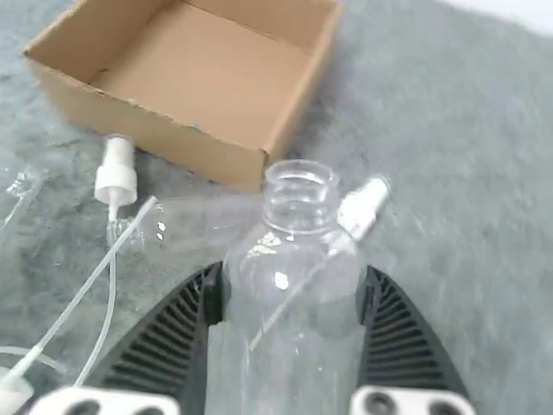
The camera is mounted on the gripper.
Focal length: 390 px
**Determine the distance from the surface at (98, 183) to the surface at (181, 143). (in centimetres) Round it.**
Around 6 cm

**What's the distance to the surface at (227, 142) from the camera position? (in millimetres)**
Around 216 mm

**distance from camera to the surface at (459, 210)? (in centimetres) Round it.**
Around 28 cm

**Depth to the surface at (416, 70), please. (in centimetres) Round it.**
Around 36 cm

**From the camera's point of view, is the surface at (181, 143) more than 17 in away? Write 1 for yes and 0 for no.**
0

